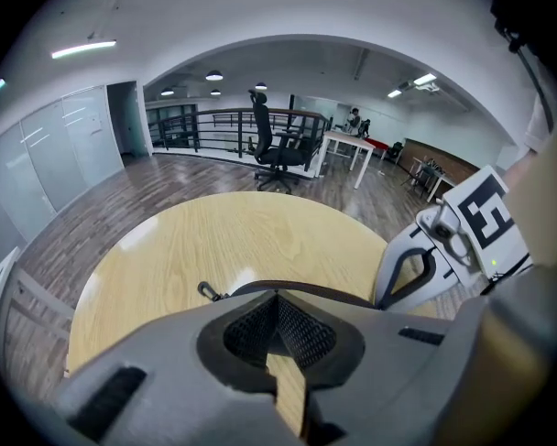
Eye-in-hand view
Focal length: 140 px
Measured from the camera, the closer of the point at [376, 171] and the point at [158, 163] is the point at [158, 163].
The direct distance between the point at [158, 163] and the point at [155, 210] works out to 2167 millimeters.
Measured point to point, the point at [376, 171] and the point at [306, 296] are 4419 millimeters apart.
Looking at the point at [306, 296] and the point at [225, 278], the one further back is the point at [225, 278].
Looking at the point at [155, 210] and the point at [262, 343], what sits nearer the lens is the point at [262, 343].
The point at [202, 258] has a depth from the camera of 183 millimeters.
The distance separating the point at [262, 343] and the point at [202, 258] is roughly 148 millimeters.
